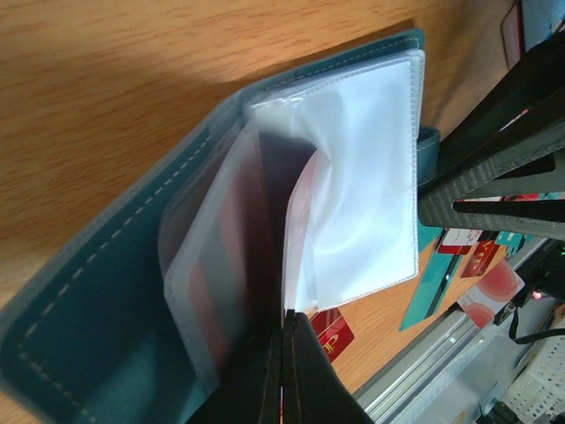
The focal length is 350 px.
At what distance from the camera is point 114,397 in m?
0.083

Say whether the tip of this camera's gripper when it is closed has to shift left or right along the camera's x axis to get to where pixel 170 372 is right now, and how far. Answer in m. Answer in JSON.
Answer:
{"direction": "left", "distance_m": 0.029}

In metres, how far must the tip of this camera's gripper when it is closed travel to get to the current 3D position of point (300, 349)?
0.025

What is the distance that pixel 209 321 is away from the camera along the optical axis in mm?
77

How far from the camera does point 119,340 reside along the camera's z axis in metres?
0.084

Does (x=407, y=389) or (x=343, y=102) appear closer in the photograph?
(x=343, y=102)

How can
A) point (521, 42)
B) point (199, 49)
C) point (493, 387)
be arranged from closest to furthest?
point (199, 49) < point (521, 42) < point (493, 387)

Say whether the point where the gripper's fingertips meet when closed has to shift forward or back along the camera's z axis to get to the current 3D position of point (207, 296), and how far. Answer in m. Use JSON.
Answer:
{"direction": "back", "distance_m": 0.018}

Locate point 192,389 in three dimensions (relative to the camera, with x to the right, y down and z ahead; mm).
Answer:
(-23, 48, 91)

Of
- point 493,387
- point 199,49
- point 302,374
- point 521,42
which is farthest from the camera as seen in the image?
point 493,387

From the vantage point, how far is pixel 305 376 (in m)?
0.062

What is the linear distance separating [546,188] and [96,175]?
0.605 ft

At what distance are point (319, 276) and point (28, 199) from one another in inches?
3.86

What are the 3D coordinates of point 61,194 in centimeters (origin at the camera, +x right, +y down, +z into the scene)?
(-5.3, -0.4, 8.3)

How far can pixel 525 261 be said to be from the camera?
38.1 centimetres

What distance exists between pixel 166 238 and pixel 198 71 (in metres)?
0.044

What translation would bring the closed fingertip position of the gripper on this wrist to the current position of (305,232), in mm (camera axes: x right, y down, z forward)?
(8, -26, 24)

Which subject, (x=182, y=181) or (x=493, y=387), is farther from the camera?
(x=493, y=387)

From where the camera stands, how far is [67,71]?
74mm

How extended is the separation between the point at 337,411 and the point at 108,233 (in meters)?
0.067

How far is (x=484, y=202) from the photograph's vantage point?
0.470 feet

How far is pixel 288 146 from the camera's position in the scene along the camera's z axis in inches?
4.12

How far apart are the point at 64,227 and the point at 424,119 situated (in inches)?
5.81

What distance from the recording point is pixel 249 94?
0.329 feet

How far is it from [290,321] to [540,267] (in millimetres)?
425

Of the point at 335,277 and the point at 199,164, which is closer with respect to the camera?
the point at 199,164

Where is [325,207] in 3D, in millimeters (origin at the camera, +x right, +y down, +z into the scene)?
(16, -1, 122)
